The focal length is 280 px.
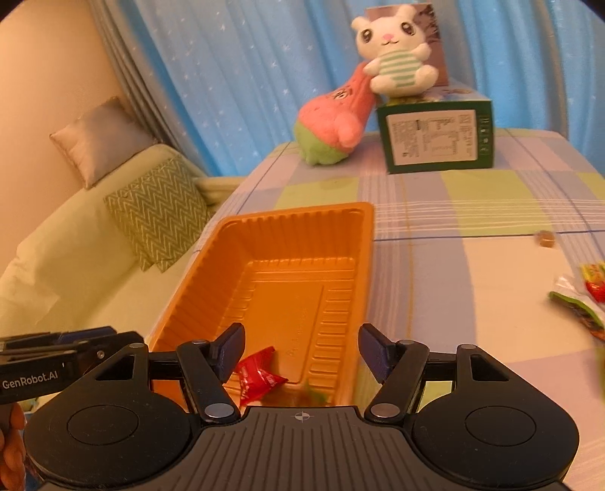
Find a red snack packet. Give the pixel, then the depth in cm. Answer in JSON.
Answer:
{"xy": [259, 376], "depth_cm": 24.1}

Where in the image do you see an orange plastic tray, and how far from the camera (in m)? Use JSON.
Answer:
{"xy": [299, 212], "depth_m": 0.352}

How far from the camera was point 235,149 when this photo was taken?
1231mm

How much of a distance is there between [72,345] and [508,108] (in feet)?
3.164

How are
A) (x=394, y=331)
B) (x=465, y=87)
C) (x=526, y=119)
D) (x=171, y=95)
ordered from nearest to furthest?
(x=394, y=331) → (x=465, y=87) → (x=526, y=119) → (x=171, y=95)

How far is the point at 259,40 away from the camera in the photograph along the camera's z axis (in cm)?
71.9

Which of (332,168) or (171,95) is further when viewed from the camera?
(171,95)

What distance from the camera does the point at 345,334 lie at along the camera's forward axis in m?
0.284

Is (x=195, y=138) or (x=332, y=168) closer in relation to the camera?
(x=332, y=168)

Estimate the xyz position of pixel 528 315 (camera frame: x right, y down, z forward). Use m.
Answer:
(0.236, 0.056, 0.222)

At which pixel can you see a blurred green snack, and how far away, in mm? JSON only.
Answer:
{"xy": [314, 397], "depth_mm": 242}

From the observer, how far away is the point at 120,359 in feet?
0.237

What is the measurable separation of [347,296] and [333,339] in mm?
57

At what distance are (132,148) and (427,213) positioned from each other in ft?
4.447

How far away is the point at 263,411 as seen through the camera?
0.187 feet

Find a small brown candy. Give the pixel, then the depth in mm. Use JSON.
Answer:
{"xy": [545, 239], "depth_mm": 265}

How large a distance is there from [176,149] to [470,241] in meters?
1.452

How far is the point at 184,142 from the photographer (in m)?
1.277

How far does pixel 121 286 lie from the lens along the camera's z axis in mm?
1121

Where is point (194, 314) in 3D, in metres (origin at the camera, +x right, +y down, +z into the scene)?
(-0.126, 0.062, 0.314)

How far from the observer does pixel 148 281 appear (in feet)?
3.534
